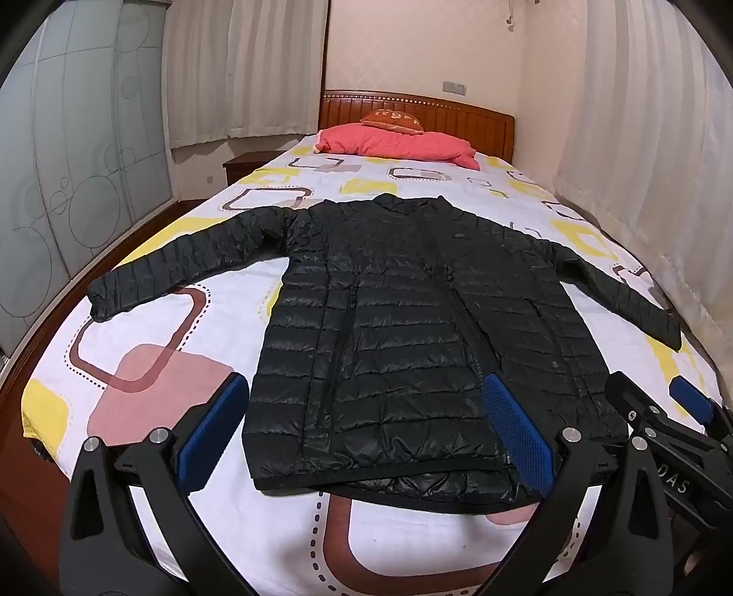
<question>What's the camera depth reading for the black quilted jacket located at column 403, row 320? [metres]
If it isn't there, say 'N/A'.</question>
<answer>0.352 metres or so.</answer>
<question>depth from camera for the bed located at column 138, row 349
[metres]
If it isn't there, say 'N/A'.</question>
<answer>Around 0.296 metres.</answer>
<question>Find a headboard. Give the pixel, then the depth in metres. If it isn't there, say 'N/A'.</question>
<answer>column 458, row 116, 1.551 metres</answer>
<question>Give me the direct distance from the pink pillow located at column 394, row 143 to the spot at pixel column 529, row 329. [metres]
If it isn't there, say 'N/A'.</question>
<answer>Close to 1.281 metres.</answer>
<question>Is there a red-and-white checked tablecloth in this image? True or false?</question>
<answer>false</answer>
